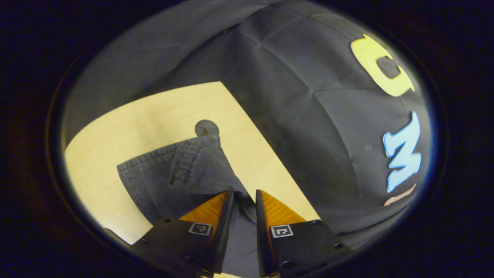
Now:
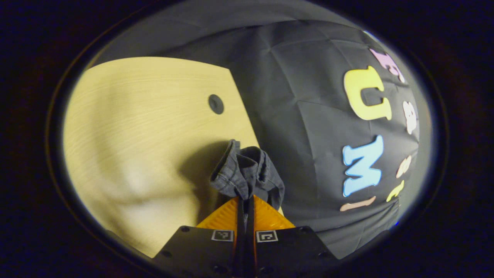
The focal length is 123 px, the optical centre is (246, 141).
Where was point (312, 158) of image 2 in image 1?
[348, 157]
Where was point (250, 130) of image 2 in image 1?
[264, 144]
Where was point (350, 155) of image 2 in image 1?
[391, 143]
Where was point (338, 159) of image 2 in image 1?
[379, 152]
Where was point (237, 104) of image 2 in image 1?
[239, 119]
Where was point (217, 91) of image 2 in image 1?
[208, 113]
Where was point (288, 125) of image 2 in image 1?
[313, 124]
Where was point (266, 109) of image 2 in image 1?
[283, 112]
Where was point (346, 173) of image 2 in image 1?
[390, 165]
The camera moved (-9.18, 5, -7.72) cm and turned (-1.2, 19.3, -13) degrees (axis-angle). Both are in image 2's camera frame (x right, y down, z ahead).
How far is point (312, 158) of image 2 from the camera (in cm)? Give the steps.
Same point in image 1: (348, 157)
Lens distortion: too large to triangulate
Depth by eye ≈ 58.4 cm
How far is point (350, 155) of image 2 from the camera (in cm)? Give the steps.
Same point in image 1: (391, 143)
Lens distortion: too large to triangulate
Depth by eye ≈ 48.5 cm
